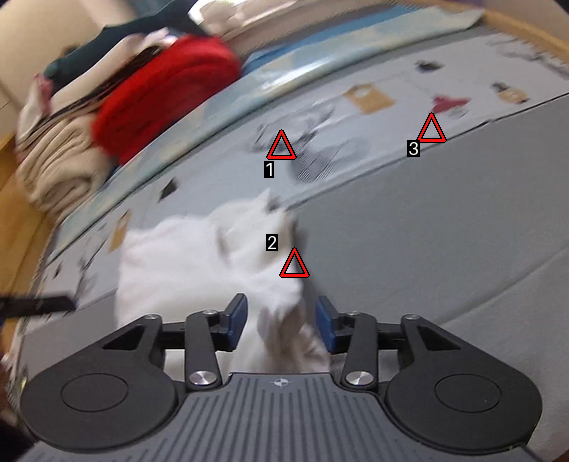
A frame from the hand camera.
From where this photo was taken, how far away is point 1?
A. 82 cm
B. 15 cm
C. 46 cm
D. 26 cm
C

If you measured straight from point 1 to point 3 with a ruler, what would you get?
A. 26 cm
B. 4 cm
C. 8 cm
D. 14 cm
A

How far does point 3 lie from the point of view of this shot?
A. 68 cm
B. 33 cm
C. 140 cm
B

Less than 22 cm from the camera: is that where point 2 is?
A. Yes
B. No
B

